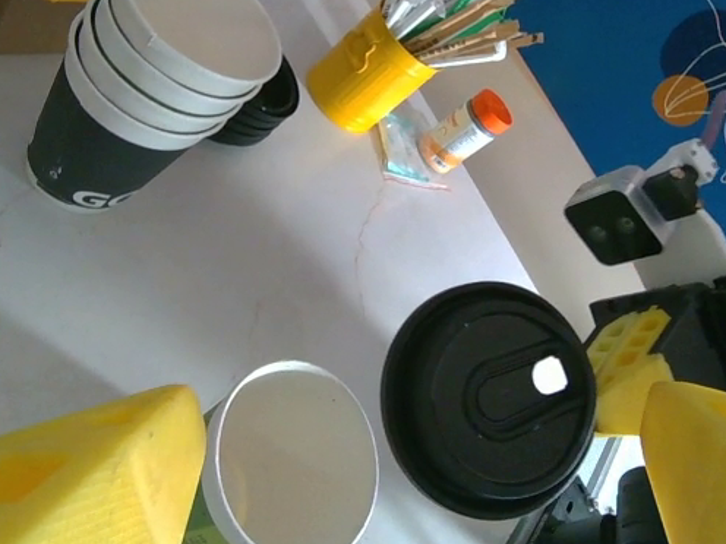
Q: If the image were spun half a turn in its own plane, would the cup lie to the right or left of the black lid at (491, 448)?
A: right
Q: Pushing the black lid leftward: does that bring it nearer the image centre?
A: yes
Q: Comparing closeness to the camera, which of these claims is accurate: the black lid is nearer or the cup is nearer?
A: the black lid is nearer
